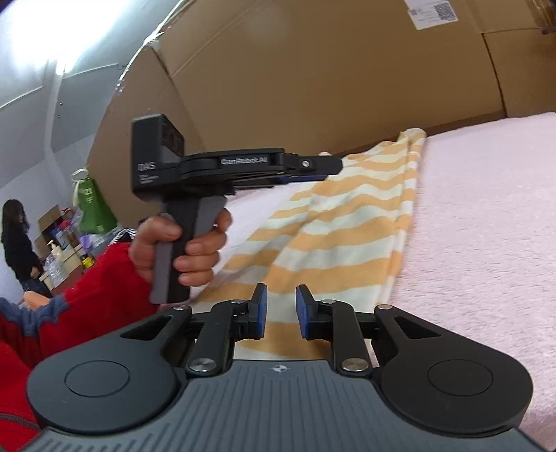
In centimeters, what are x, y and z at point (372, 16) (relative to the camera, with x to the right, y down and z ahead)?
(15.2, -35.1, 30.4)

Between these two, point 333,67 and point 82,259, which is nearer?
point 333,67

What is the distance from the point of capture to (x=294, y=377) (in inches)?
2.07

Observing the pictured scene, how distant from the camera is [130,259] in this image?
0.785 feet

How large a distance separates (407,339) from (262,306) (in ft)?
0.210

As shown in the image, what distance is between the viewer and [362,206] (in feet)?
0.825

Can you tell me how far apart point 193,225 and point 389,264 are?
16.8cm

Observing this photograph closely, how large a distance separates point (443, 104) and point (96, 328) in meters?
0.598

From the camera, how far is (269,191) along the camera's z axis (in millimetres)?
561

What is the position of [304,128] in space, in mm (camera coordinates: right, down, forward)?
(47, -201, 500)

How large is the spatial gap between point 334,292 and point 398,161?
0.741 feet

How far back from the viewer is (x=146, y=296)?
0.240m

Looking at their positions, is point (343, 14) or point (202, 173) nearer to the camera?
point (202, 173)

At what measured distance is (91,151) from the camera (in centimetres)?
100.6

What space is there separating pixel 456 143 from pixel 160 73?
71.8 cm

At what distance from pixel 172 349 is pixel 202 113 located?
62.8 centimetres

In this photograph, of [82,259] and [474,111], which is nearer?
[474,111]

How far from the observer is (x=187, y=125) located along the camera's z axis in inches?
25.40

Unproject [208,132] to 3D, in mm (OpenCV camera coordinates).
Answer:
(-186, -240, 613)

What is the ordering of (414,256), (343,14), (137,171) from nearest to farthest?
1. (414,256)
2. (137,171)
3. (343,14)

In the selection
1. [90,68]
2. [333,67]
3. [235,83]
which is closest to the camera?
[333,67]

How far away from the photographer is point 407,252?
0.176m

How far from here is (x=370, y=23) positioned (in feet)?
1.032
